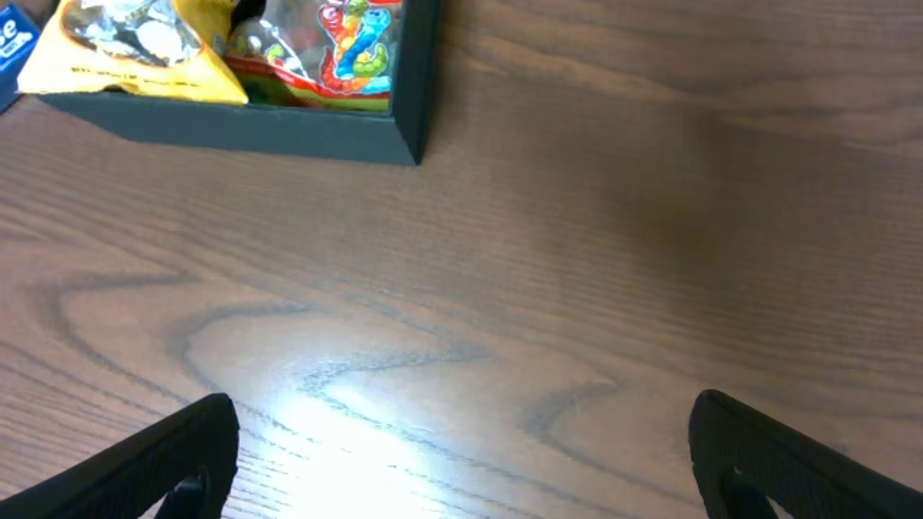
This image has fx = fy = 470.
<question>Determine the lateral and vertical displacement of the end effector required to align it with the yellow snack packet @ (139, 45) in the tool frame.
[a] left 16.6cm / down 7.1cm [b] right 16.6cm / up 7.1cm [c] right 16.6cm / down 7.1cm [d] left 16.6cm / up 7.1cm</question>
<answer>[d] left 16.6cm / up 7.1cm</answer>
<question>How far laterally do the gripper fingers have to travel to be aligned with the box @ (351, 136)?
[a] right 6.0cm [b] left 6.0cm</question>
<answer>[b] left 6.0cm</answer>
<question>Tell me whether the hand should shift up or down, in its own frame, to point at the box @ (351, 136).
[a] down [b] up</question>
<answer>[b] up</answer>
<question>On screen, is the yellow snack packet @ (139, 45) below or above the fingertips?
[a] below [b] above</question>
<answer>[b] above</answer>
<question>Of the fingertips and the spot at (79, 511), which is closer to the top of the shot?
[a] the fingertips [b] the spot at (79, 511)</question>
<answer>[a] the fingertips</answer>
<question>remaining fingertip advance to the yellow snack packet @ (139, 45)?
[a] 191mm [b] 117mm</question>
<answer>[a] 191mm</answer>
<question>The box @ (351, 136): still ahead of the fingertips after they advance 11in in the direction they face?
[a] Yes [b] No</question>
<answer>[b] No</answer>
